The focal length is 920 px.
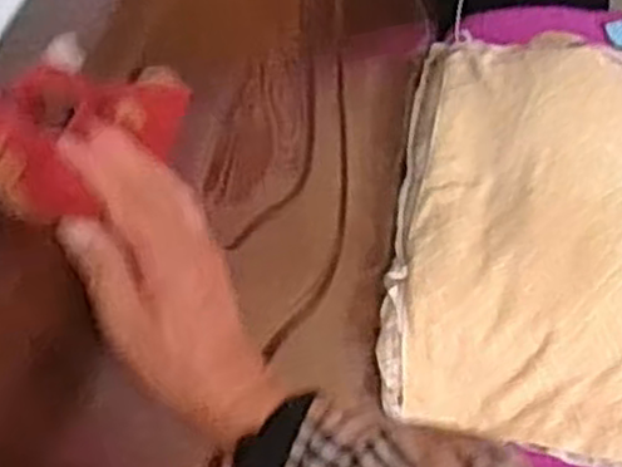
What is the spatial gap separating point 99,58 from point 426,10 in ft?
3.723

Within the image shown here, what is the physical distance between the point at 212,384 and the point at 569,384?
630mm

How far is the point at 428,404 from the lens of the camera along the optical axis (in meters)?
0.990

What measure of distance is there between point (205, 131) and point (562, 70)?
2.263 ft

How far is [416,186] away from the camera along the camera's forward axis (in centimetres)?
111.3

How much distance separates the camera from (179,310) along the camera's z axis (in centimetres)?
45.3

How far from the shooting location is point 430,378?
986mm

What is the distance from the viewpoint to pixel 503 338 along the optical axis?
0.988 metres

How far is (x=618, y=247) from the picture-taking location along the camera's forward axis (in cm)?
101.3

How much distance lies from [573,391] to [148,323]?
2.135 feet

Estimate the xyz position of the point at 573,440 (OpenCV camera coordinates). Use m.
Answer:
(0.287, 0.226, 0.962)

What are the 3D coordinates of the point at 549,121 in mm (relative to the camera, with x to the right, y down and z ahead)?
(303, -143, 1140)

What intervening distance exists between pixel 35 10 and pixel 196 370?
25.5cm

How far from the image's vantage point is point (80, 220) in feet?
1.478

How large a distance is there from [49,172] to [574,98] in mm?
858

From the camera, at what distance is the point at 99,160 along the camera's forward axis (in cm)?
46.4

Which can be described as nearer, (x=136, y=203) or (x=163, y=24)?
(x=136, y=203)

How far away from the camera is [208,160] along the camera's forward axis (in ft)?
2.135

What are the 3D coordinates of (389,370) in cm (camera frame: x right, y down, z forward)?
(8.0, 13.9, 92.2)
